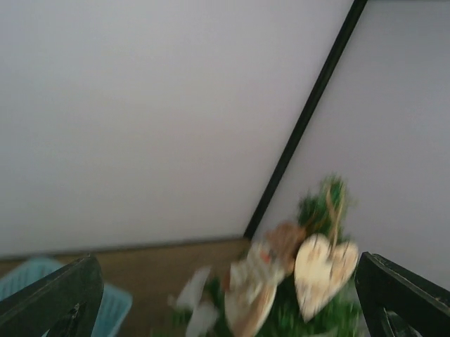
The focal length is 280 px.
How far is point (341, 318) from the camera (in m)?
0.28
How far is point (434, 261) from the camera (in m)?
0.69
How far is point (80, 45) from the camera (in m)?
0.51
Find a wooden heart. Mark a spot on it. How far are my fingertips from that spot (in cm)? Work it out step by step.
Where the fingertips would meet: at (229, 271), depth ≈ 9.5 cm
Wooden heart: at (322, 273), depth ≈ 24.6 cm
Ahead = object depth - fingertip depth = 24.6 - 9.5 = 15.1 cm
Right of the fingertips ≈ 8.4 cm
Down from the fingertips ≈ 5.8 cm
Straight-line distance = √(ahead² + right² + down²) = √(15.1² + 8.4² + 5.8²) = 18.2 cm
